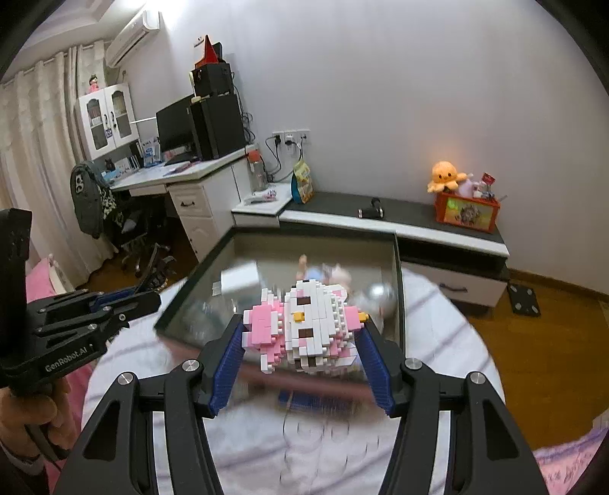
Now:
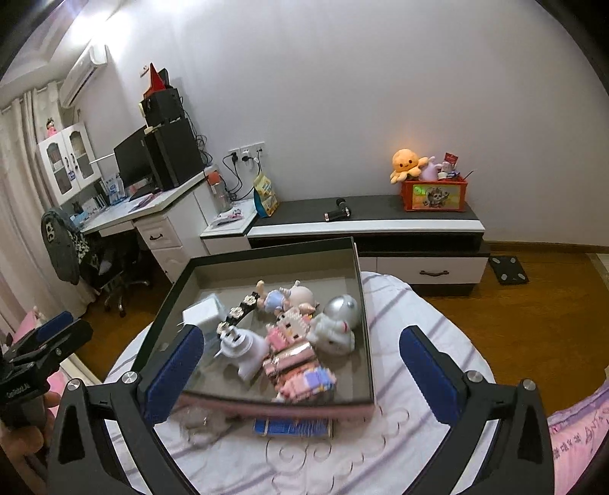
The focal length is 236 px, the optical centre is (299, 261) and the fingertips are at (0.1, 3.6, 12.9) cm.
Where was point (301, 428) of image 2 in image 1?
[325, 405]
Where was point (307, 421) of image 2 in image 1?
[331, 399]
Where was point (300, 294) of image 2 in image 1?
[340, 274]
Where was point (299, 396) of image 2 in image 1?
[332, 373]
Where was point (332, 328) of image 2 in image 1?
[367, 311]
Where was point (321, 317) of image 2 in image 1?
[359, 299]
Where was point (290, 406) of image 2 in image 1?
[317, 382]
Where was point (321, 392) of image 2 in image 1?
[354, 371]
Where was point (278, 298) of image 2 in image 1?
[318, 274]
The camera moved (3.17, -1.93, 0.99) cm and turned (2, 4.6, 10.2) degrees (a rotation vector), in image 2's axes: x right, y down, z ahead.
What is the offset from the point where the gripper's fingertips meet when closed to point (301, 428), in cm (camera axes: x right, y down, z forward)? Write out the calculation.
Match in image 1: (325, 405)
Lens distortion: too large to triangulate
Depth by eye ≈ 18.2 cm
Right of the camera ≈ 0.2 cm
Down from the camera ≈ 15.8 cm
Offset = (right, down, depth) - fingertips = (0.2, 15.8, 18.2) - (0.1, 3.6, 12.9) = (0.1, 12.2, 5.3) cm
Between the fingers? no
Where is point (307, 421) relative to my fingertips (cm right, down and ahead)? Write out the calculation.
Match in image 1: (331, 399)
Lens distortion: too large to triangulate
Depth by eye ≈ 18.7 cm
Right of the camera ≈ 0.7 cm
Down from the camera ≈ 15.3 cm
Offset = (right, down, depth) - fingertips = (0.7, 15.3, 18.7) - (0.1, 3.6, 12.9) = (0.6, 11.7, 5.8) cm
Between the fingers? no
